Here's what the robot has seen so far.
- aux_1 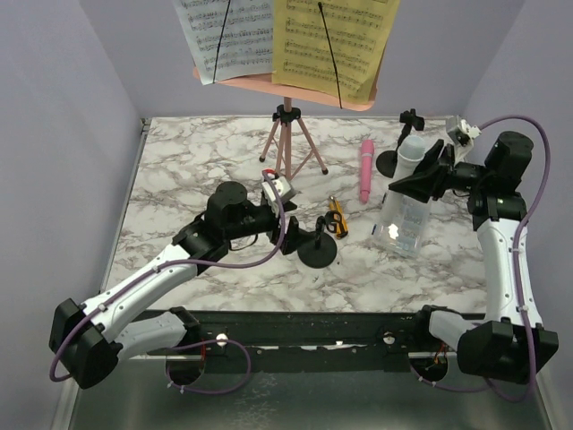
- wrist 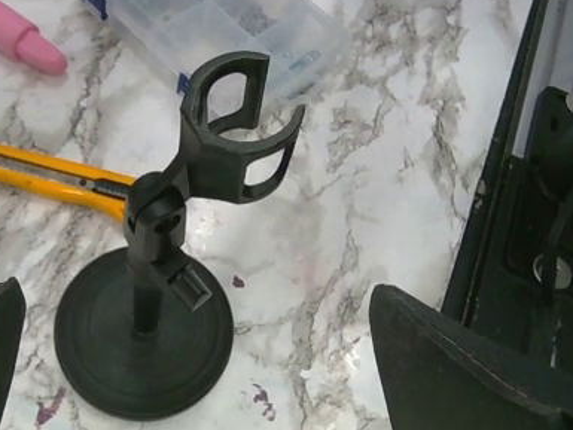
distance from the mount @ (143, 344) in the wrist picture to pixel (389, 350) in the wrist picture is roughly 0.250 m
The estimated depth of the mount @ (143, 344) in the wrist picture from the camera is 0.354 m.
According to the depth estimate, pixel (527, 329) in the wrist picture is 0.444 m from the camera.
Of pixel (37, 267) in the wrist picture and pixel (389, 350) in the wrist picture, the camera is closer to pixel (389, 350) in the wrist picture.
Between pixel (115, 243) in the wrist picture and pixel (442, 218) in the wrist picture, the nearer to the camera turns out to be pixel (115, 243) in the wrist picture.
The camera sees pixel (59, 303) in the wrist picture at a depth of 0.361 m.
